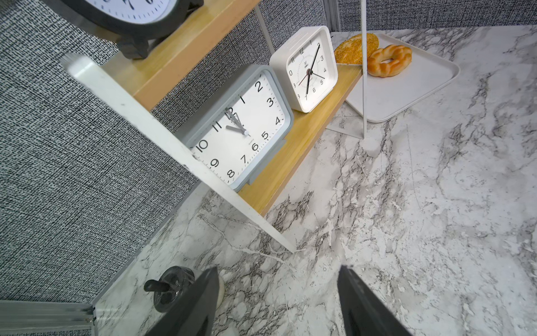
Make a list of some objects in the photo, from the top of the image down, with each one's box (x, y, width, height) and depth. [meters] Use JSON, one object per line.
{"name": "black round clock", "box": [45, 0, 158, 59], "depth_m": 0.140}
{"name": "wooden shelf rack", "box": [102, 0, 158, 111], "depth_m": 0.120}
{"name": "white square alarm clock", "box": [270, 26, 68, 87], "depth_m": 0.259}
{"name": "golden bread roll", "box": [335, 33, 44, 31], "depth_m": 0.511}
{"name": "white tray", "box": [346, 34, 114, 89], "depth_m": 0.444}
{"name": "pretzel bread", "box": [367, 45, 45, 32], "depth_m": 0.463}
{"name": "wooden shelf rack", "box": [238, 64, 123, 152], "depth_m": 0.281}
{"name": "gray rectangular alarm clock", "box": [175, 65, 118, 126], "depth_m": 0.236}

